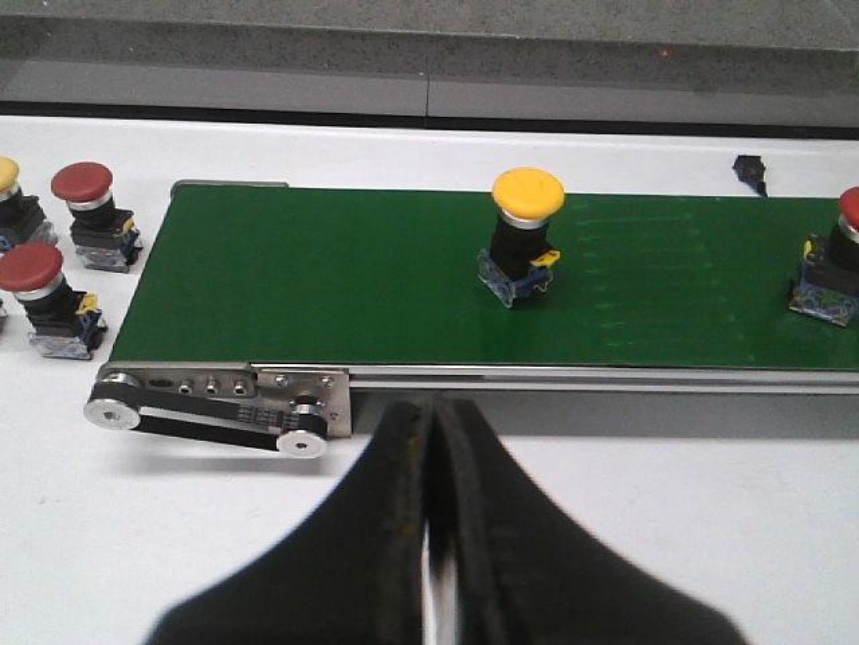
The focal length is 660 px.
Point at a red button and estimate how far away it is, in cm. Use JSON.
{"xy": [82, 182], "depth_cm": 43.5}
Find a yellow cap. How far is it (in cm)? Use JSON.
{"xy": [529, 194], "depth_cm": 34.2}
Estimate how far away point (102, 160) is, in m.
0.569
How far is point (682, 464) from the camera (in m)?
0.398
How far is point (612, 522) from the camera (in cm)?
37.1
